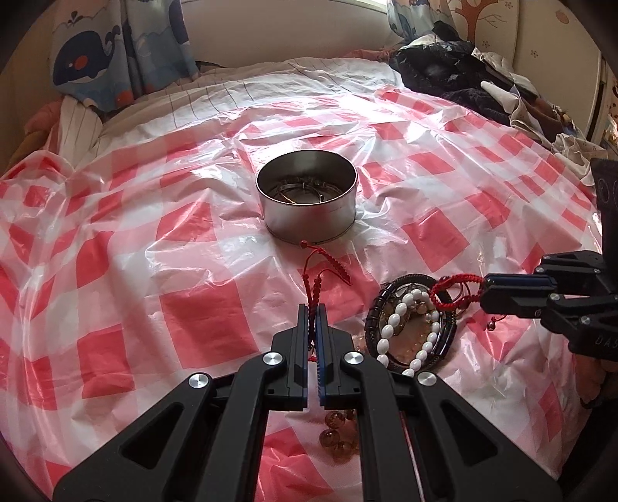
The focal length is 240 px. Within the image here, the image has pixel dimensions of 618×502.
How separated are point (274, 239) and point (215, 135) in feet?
0.923

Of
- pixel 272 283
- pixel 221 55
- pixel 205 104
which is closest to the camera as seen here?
pixel 272 283

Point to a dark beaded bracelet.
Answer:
(377, 309)

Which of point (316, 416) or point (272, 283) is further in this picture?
point (272, 283)

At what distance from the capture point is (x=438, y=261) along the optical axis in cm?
20.0

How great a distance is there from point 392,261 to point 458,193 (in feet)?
0.490

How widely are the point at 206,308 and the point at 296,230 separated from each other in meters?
0.104

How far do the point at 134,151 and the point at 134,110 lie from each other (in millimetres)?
353

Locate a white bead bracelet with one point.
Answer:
[391,327]

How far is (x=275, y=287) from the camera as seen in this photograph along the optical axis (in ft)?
0.565

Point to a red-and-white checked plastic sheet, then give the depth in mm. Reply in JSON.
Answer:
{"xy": [162, 270], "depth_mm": 153}

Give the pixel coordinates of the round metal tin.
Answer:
(307, 201)

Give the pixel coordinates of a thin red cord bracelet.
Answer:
(316,286)

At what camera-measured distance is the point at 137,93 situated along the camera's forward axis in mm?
512

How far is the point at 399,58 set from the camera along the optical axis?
22.98 inches

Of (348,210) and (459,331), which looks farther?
(348,210)

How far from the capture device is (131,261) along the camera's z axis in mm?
153

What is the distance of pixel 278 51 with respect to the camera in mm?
754

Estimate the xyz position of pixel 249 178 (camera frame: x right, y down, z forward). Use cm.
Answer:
(-6.9, -8.7, 27.1)

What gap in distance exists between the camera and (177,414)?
0.052 m

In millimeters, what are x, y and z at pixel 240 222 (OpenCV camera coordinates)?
(-66, -29, 227)

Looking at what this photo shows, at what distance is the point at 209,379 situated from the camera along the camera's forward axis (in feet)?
0.219
